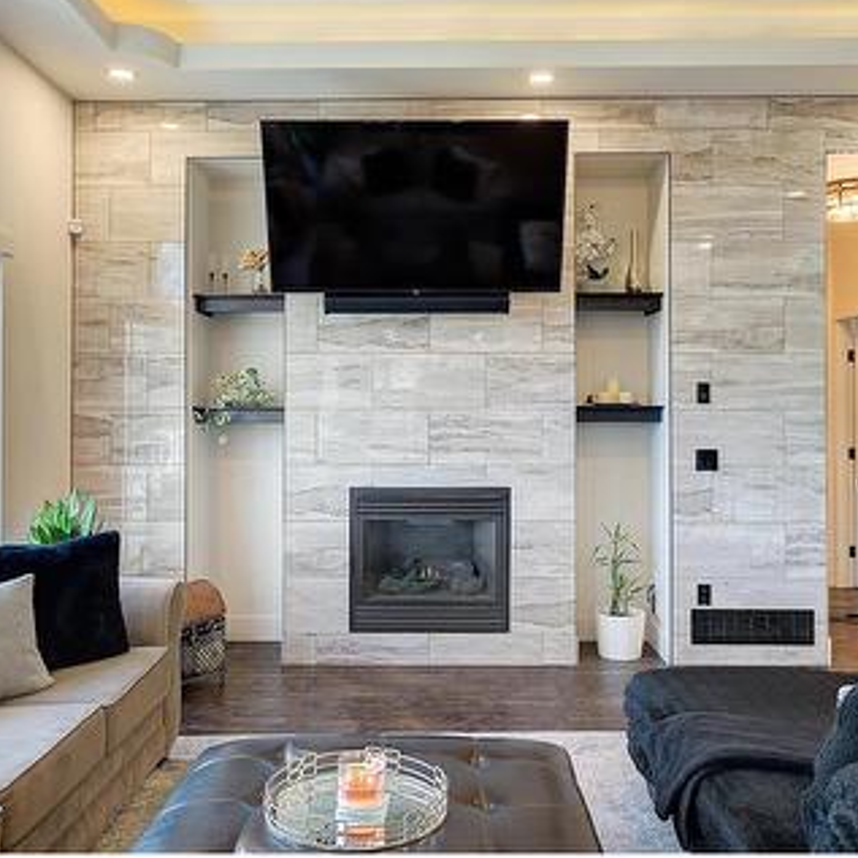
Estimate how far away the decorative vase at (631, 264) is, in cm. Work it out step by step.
Edges: (632, 228), (632, 293)
Real size ~ 38.1 cm
Size in the image = 293 - 228 = 65 px
Focal length ~ 860 px
Depth = focal length * real size / size in the image = 860 * 38.1 / 65 = 504.1 cm
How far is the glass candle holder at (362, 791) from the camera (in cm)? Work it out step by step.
Edges: (362, 749), (362, 825)
Real size ~ 16.2 cm
Size in the image = 825 - 749 = 76 px
Depth = focal length * real size / size in the image = 860 * 16.2 / 76 = 183.3 cm
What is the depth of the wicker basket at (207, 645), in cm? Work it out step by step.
Edges: (204, 621), (204, 678)
Real size ~ 28.3 cm
Size in the image = 678 - 621 = 57 px
Depth = focal length * real size / size in the image = 860 * 28.3 / 57 = 427.0 cm
